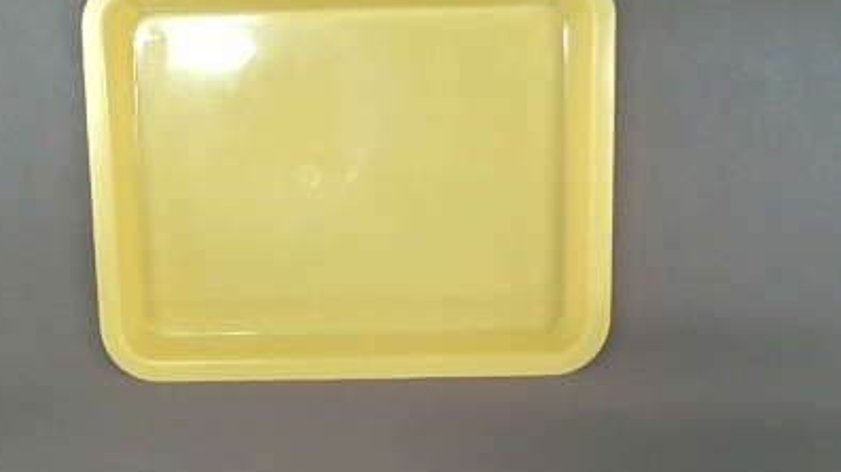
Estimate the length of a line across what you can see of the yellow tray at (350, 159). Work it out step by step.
Actual size ≈ 33.4 cm
Opposite edges: (93, 175), (611, 164)
Apparent size = sqrt((611 - 93)^2 + (175 - 164)^2) = 518 px
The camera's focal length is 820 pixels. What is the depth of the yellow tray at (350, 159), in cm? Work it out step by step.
Depth = focal length * actual size / apparent size = 820 * 33.4 / 518 = 52.9 cm
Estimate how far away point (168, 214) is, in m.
0.554
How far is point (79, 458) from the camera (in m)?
0.578
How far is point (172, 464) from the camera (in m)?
0.577
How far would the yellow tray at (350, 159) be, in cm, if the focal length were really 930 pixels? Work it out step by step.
Depth = focal length * actual size / apparent size = 930 * 33.4 / 518 = 60.0 cm
